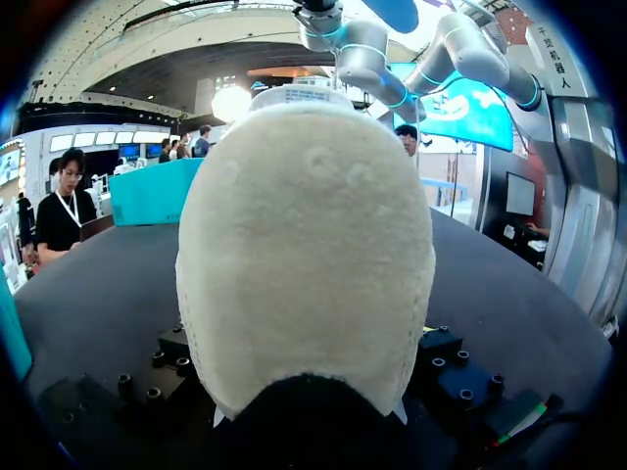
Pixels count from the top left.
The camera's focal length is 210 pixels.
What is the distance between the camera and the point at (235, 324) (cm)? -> Its depth is about 4.3 centimetres.
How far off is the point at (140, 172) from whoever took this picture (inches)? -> 13.3 inches or so.
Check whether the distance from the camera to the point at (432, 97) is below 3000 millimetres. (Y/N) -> Y
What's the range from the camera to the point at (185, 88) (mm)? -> Close to 4343 millimetres.
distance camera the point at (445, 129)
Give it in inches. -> Around 46.2 inches.
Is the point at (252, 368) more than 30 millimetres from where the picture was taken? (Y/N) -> Y
